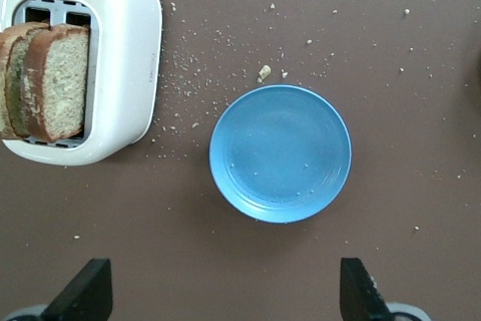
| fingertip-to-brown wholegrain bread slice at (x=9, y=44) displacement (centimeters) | 20 left; 11 up; 17 forward |
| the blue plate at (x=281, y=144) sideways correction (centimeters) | 5 right |
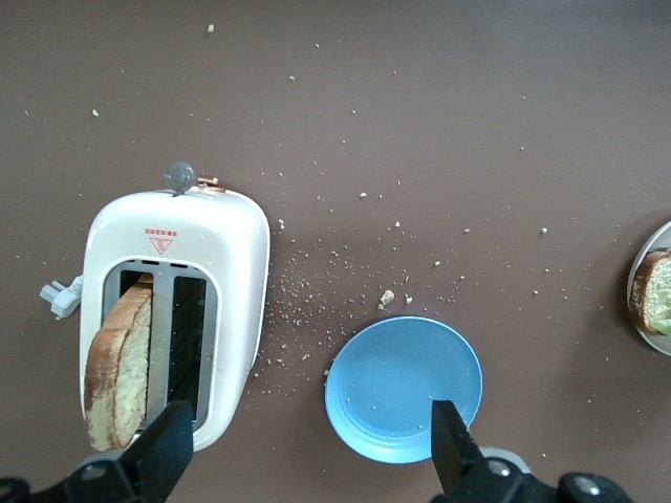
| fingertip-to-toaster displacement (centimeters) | 10 left; 6 up; 15 forward |
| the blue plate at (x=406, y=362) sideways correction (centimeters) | 9 right |
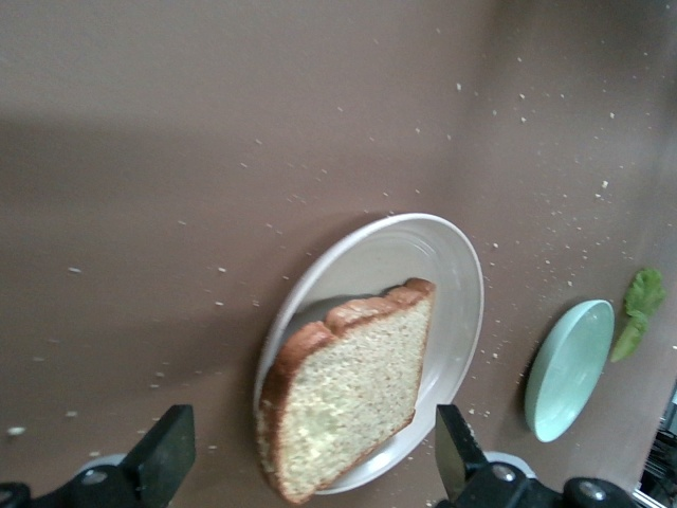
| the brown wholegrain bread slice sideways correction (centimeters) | 1 right |
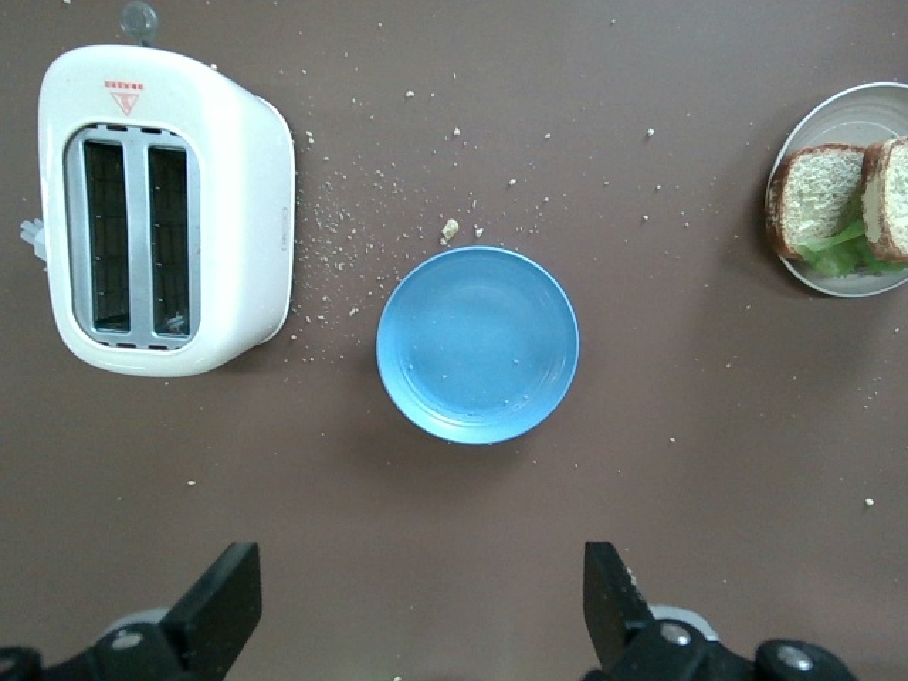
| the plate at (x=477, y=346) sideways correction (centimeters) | 3 right |
